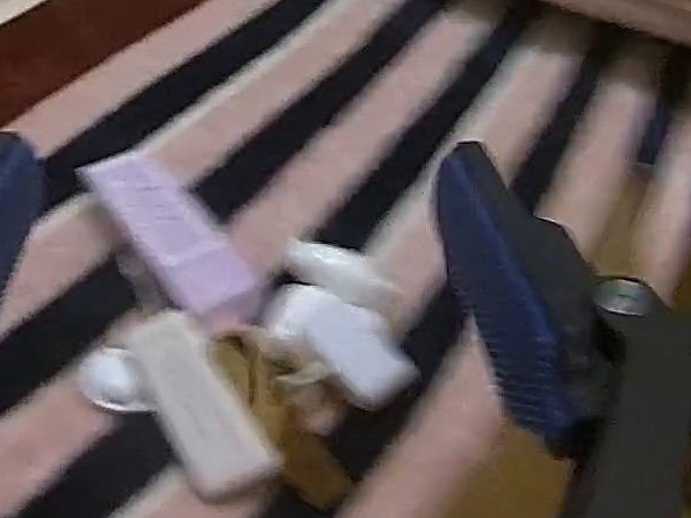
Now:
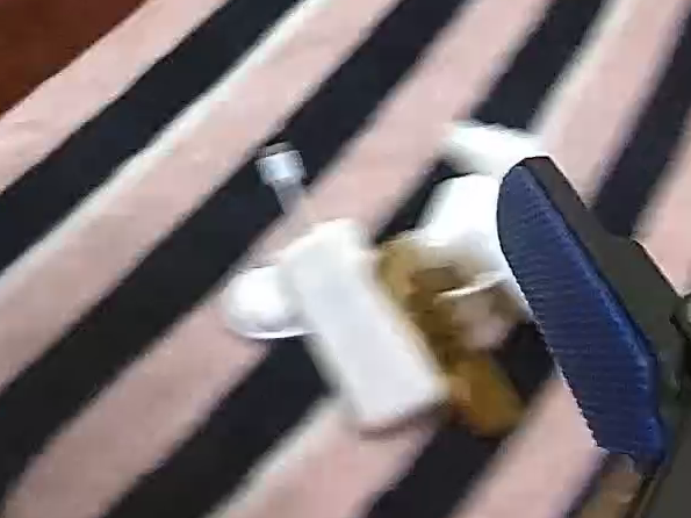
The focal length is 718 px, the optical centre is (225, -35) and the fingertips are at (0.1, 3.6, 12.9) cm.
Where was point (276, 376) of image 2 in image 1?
[126, 444]
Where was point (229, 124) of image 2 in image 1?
[92, 227]
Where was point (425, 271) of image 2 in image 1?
[264, 359]
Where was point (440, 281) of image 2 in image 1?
[277, 368]
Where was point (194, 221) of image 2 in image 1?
[55, 306]
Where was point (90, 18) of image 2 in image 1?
out of view
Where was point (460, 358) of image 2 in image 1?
[292, 438]
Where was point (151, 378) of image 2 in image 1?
[11, 438]
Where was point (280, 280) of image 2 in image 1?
[132, 361]
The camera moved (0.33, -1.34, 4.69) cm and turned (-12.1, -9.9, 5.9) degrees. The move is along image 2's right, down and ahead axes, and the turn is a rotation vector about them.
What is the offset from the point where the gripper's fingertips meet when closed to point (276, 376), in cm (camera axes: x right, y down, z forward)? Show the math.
In image 1: (126, 444)
Lens distortion: too large to triangulate
Estimated depth ≈ 24.9 cm
Right of the camera ≈ 2.0 cm
Down from the camera ≈ 16.2 cm
From the fingertips = (right, down, depth) − fingertips = (2.0, 16.2, 24.9) − (0.1, 3.6, 12.9) = (1.9, 12.6, 12.0) cm
Between the fingers? no
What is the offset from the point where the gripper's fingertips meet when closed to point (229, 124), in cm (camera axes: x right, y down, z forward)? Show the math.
In image 1: (92, 227)
Lens distortion: too large to triangulate
Estimated depth ≈ 32.9 cm
Right of the camera = (x − centre x) × depth ÷ focal length = (229 − 225) × 32.9 ÷ 718 = 0.2 cm
Down from the camera = (y − centre y) × depth ÷ focal length = (124 − (-35)) × 32.9 ÷ 718 = 7.3 cm
From the fingertips = (right, down, depth) − fingertips = (0.2, 7.3, 32.9) − (0.1, 3.6, 12.9) = (0.1, 3.7, 20.0) cm
Between the fingers? no
